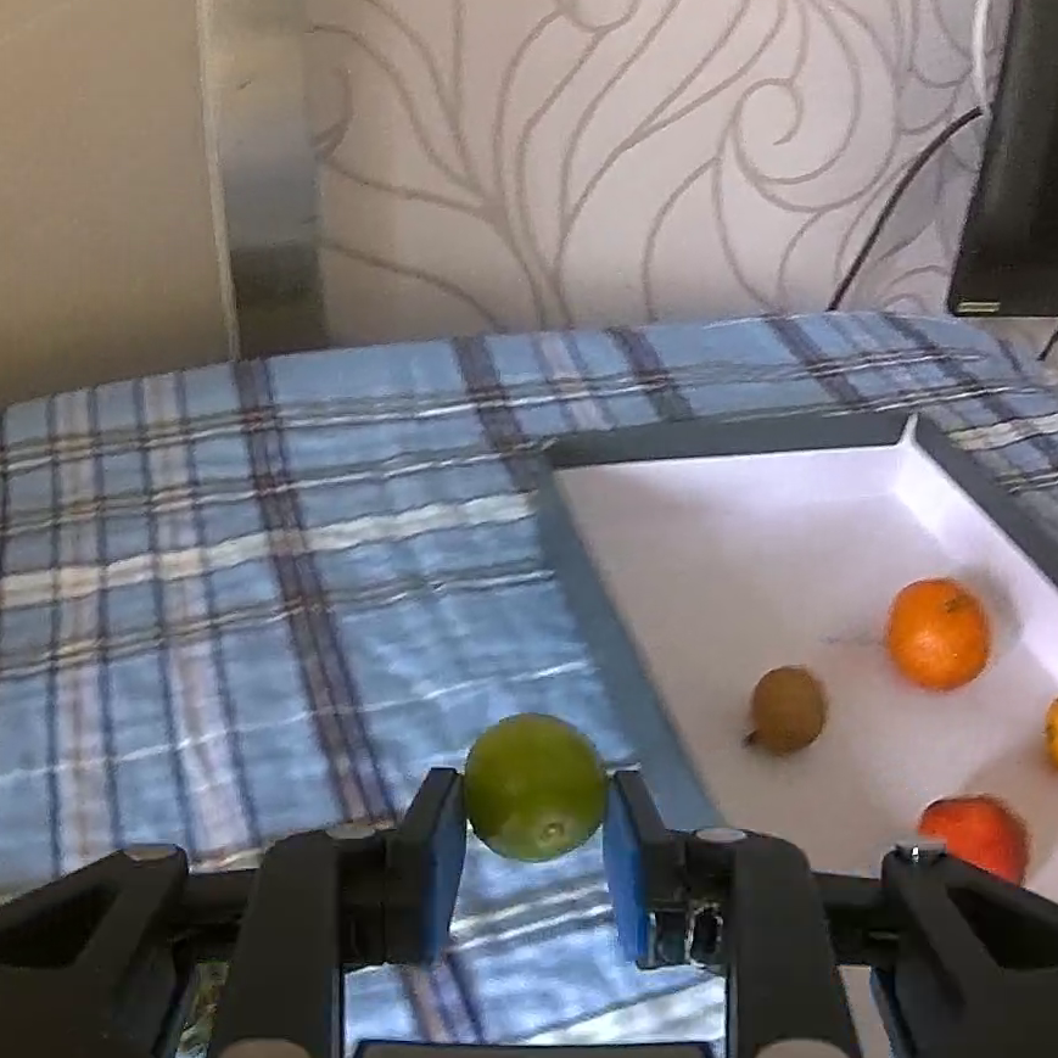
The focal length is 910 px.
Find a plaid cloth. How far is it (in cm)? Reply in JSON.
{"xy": [203, 610], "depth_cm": 31.0}
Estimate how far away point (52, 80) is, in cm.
36.1
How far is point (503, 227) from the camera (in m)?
0.552
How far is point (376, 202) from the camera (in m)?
0.514
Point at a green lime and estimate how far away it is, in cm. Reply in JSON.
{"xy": [535, 781], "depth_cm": 14.5}
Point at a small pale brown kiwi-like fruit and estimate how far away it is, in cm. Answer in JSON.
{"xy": [791, 703], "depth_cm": 25.6}
